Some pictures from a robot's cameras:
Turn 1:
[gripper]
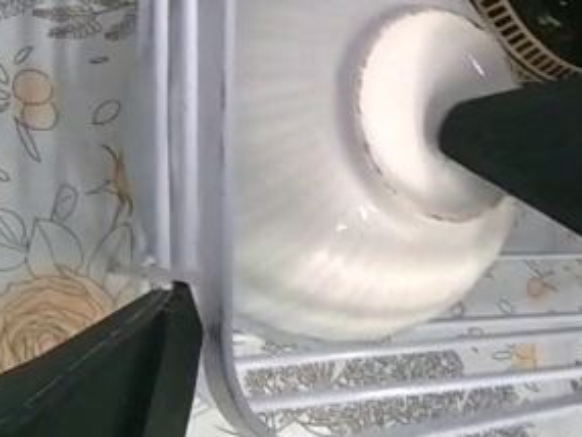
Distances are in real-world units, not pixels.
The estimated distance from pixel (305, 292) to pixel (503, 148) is 2.3 inches.
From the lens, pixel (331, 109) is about 8.0 inches away.
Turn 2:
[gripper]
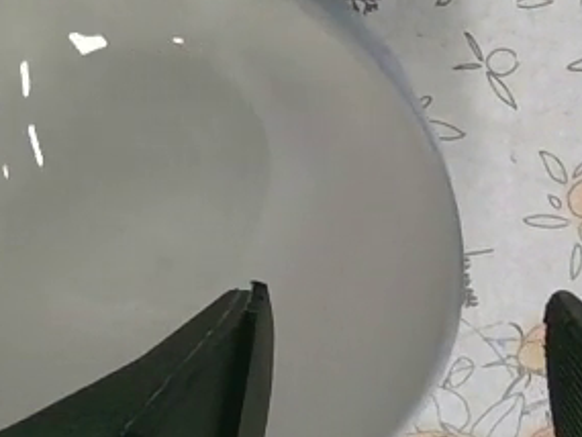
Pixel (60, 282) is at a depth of 7.9 inches.
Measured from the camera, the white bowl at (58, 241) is 7.9 inches away.
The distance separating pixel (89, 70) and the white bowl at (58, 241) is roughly 1.5 inches.
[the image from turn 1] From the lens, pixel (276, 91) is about 8.0 inches away.
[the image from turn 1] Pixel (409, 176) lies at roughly 8.0 inches from the camera.
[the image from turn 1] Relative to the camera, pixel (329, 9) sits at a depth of 8.3 inches.
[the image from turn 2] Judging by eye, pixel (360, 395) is 6.6 inches from the camera.
